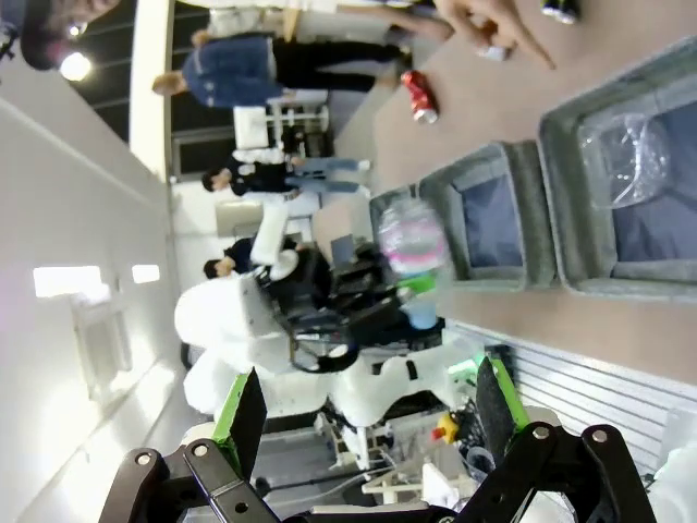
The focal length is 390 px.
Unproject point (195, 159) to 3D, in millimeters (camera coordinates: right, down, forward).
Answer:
(-2556, -1909, 6301)

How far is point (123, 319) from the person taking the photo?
336.5cm

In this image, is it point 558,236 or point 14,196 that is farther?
point 14,196

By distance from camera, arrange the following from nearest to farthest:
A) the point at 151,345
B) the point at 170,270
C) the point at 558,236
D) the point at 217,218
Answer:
the point at 558,236, the point at 151,345, the point at 170,270, the point at 217,218

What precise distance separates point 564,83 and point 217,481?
1.926 feet

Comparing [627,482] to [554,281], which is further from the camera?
[554,281]

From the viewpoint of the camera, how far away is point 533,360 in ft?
2.714

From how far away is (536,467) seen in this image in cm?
8.3

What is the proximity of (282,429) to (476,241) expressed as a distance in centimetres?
565.5

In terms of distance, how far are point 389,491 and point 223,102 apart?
9.086 ft

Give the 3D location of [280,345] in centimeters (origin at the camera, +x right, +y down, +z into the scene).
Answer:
(-7.5, 8.4, 45.0)

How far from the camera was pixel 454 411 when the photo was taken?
116.2cm

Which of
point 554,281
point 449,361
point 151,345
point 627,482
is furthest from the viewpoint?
point 151,345

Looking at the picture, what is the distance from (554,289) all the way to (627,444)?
339 mm

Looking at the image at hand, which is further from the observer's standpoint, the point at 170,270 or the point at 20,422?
the point at 170,270

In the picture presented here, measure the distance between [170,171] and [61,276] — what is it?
4.427 metres

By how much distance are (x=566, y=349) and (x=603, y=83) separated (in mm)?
388

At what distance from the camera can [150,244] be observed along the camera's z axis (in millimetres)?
4807

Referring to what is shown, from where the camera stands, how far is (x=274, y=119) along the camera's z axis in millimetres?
5415

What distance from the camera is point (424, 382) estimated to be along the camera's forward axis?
1.045 metres

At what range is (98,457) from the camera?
7.049 ft

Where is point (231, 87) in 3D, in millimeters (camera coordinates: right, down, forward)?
(-782, -1257, 2460)

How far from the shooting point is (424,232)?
1.165 ft
